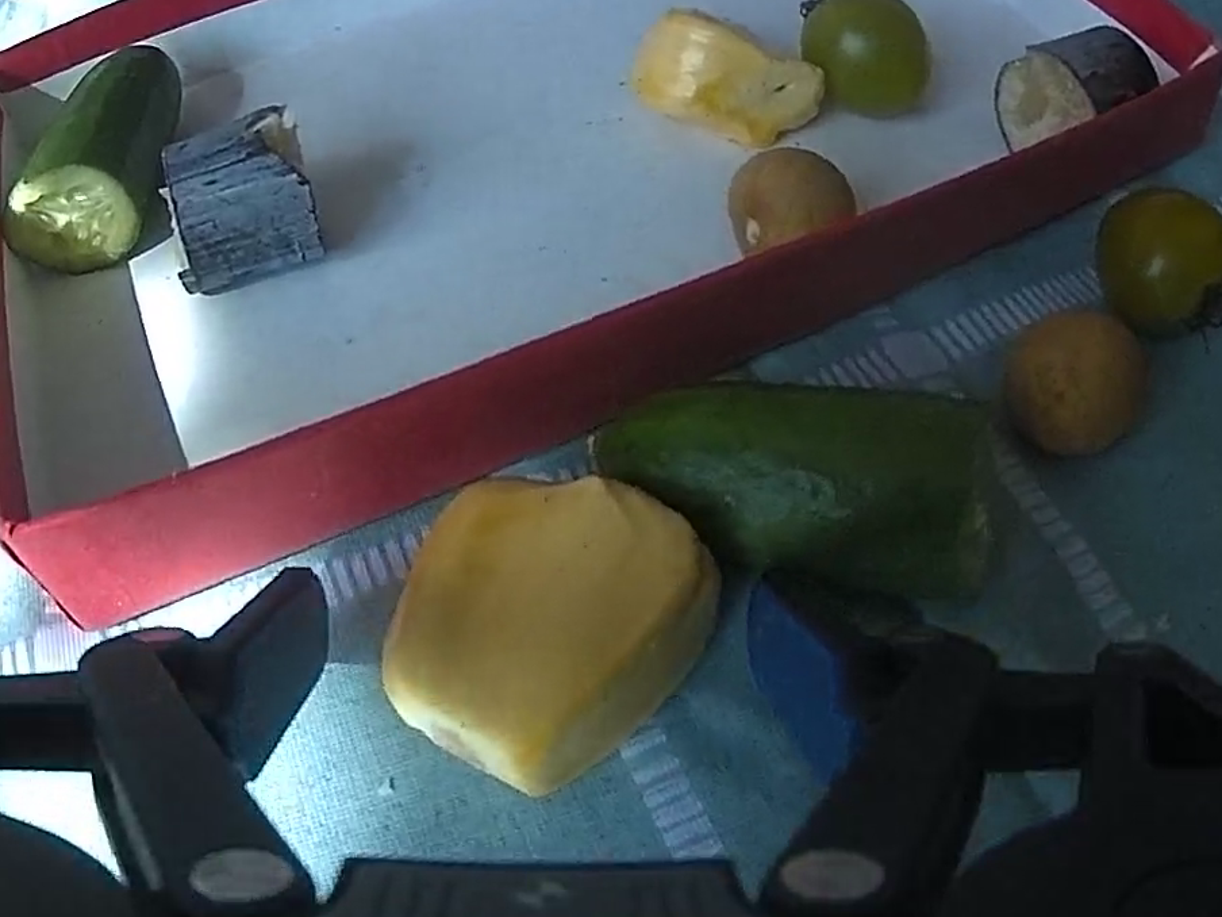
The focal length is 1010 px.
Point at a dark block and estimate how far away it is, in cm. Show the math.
Position in the image: (243, 202)
Edge pixels: (215, 129), (261, 281)
Apparent size = sqrt((261 - 215)**2 + (281 - 129)**2) = 159 px
Actual size ~ 3.5 cm
Distance from the camera = focal length * actual size / apparent size = 1010 * 3.5 / 159 = 22.2 cm
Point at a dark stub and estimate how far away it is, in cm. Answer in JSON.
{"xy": [1079, 87], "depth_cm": 21.3}
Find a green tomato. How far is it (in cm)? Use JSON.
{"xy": [1167, 260], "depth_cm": 18.7}
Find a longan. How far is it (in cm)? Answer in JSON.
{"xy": [791, 199], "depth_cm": 20.3}
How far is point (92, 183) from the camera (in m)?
0.22
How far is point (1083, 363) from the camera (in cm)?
17.1
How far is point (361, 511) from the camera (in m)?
0.18
